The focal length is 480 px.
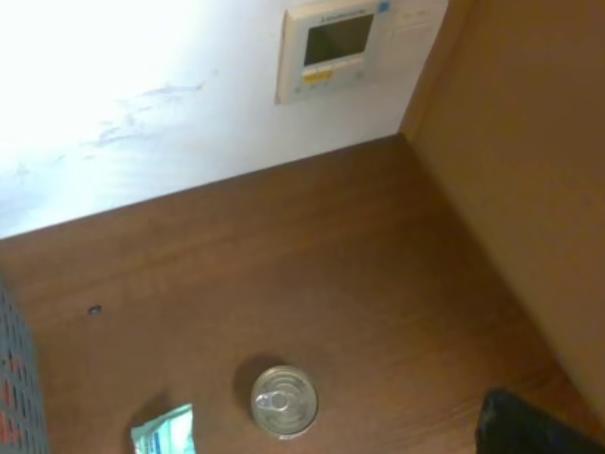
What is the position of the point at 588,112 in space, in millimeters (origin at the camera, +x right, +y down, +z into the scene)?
(278, -112, 510)

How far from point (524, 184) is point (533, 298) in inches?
5.88

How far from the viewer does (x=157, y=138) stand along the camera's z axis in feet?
1.92

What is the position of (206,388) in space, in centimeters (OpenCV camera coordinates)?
(-11.4, 19.0, 54.5)

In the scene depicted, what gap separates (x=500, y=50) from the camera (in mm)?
586

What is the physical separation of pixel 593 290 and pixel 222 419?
43.3cm

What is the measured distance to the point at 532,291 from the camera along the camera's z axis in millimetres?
644

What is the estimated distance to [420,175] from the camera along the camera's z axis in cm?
76.3

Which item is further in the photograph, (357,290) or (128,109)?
(357,290)

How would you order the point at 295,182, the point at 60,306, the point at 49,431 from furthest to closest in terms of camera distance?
the point at 295,182 → the point at 60,306 → the point at 49,431

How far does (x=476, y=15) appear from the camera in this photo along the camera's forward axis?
60.3 centimetres

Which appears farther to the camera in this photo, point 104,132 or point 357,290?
point 357,290

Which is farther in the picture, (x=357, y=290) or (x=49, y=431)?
(x=357, y=290)

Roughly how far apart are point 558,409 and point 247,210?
0.46 m

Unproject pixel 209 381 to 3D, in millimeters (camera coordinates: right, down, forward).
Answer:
(-111, 183, 551)

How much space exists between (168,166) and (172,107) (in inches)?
4.23

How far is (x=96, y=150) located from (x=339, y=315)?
368mm

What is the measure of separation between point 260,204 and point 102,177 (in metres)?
0.23

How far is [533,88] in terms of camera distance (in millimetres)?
559

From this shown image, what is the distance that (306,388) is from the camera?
53.1cm

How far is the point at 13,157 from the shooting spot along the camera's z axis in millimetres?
509

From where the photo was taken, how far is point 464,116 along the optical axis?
67.0 cm

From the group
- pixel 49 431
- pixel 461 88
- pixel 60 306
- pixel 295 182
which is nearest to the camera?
pixel 49 431
